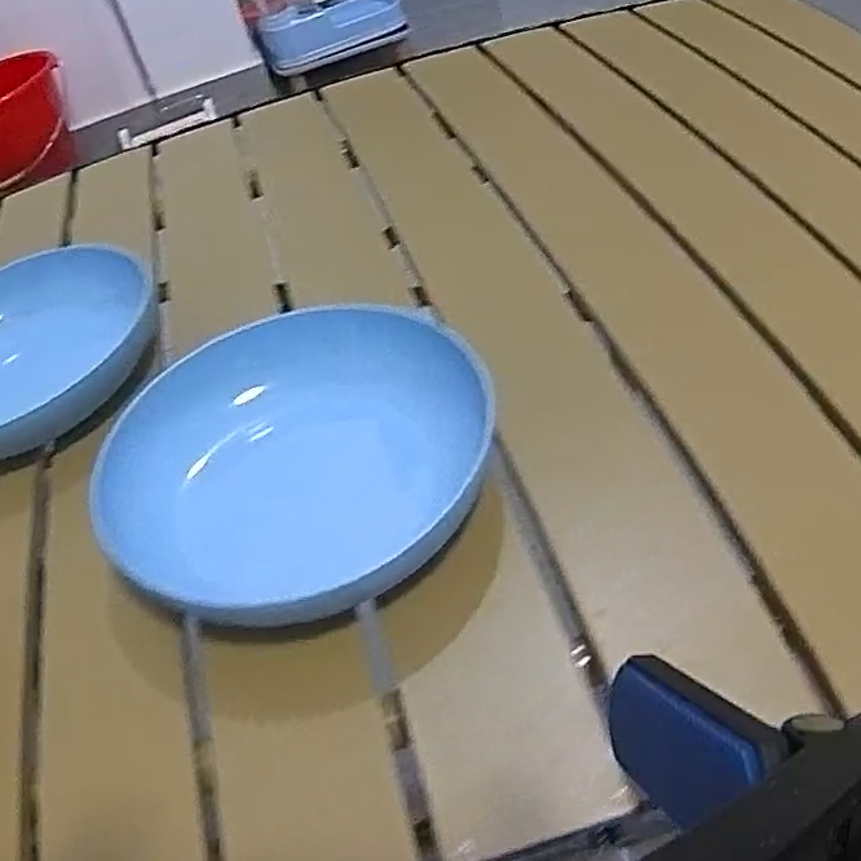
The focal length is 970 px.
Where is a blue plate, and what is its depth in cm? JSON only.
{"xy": [300, 462], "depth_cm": 34.7}
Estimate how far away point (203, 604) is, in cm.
28.3
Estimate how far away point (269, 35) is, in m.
1.804
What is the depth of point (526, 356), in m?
0.365
